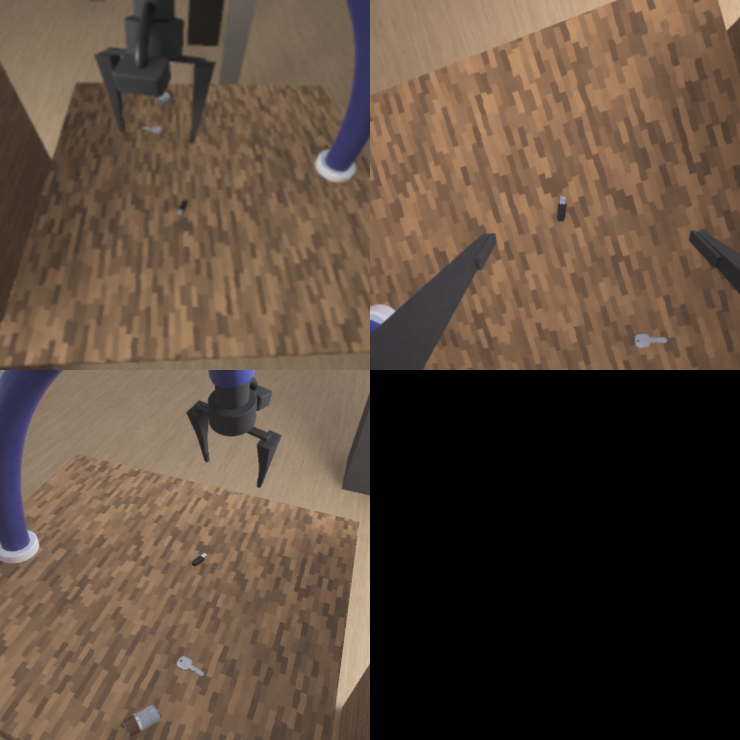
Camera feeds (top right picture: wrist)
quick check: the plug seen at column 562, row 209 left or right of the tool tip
left
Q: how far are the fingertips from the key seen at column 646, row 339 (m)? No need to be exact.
0.34 meters
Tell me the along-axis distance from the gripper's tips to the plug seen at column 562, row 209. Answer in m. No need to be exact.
0.20 meters
